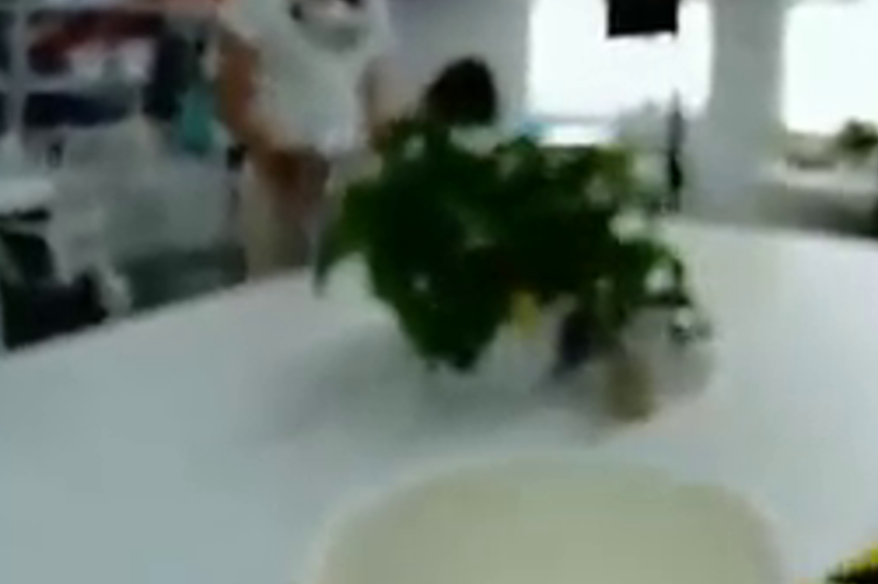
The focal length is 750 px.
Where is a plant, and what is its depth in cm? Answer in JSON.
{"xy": [477, 236], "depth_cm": 69.3}
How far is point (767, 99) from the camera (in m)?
5.07
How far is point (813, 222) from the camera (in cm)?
320.8
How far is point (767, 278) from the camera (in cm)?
141.0
